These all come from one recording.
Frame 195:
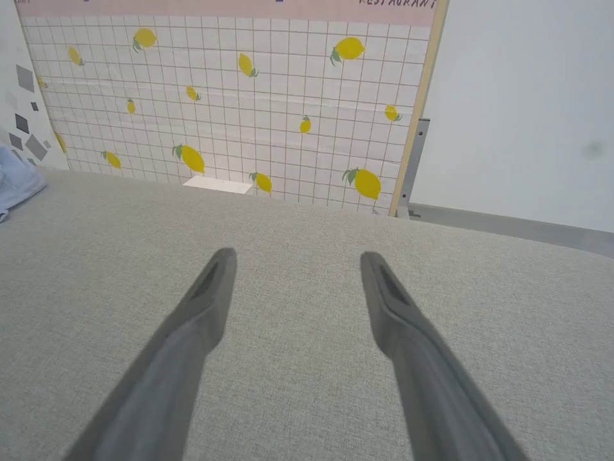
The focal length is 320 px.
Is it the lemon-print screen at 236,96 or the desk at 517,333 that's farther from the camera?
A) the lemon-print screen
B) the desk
A
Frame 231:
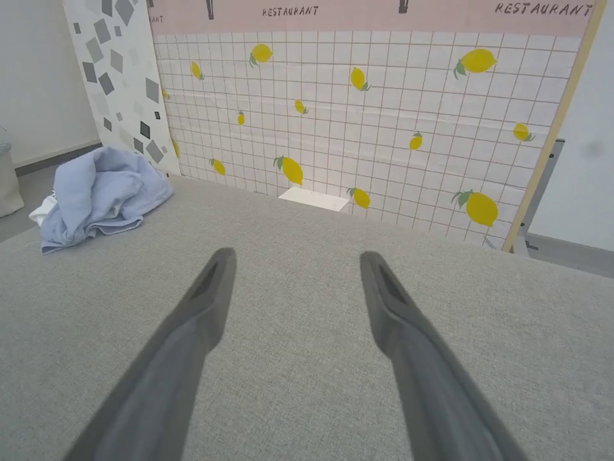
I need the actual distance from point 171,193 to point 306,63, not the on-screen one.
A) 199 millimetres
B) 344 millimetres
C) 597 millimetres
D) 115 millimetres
C
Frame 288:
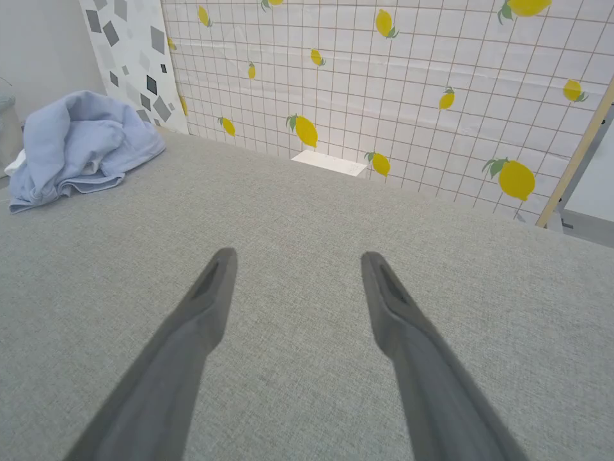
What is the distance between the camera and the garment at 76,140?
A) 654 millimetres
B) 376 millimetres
B
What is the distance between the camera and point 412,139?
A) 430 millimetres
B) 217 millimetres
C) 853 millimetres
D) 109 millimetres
C
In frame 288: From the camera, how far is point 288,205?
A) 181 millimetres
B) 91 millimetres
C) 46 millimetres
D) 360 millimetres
D
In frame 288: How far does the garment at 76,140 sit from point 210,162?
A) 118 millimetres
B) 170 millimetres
B
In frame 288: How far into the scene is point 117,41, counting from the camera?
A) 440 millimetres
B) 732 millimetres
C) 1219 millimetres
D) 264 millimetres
C
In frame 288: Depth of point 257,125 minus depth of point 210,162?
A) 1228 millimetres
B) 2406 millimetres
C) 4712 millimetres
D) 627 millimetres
D
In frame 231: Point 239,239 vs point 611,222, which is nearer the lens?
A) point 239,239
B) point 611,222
A
